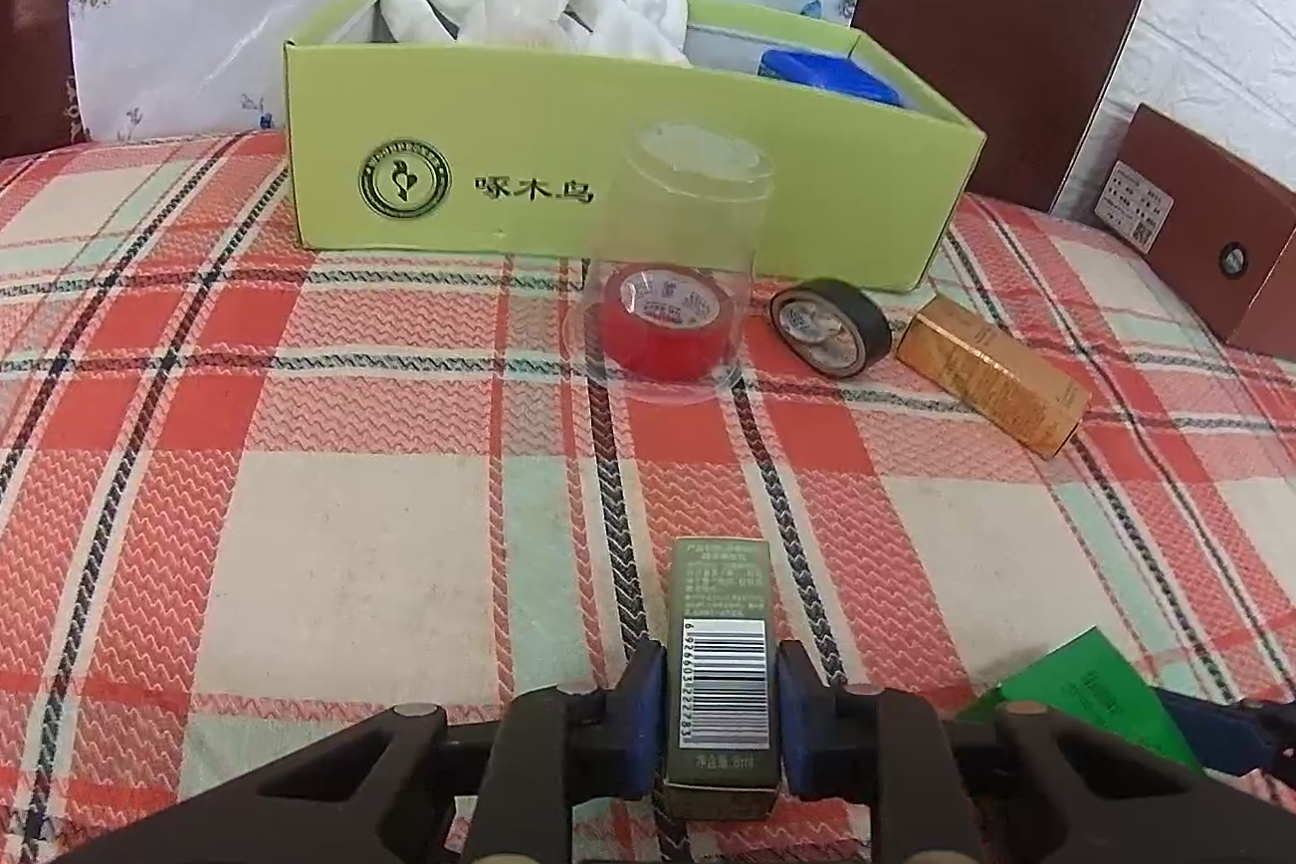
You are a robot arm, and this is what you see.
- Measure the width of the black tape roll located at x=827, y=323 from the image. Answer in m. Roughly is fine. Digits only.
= 0.04
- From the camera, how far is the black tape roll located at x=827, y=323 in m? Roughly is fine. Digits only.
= 0.27
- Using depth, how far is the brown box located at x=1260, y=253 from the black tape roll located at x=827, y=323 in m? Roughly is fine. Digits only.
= 0.35
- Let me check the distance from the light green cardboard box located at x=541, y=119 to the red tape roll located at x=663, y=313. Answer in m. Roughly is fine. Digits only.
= 0.09
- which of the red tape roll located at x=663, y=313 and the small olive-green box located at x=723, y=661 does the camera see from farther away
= red tape roll
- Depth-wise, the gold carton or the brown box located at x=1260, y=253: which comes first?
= gold carton
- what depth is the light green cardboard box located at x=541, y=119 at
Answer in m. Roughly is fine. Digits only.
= 0.24
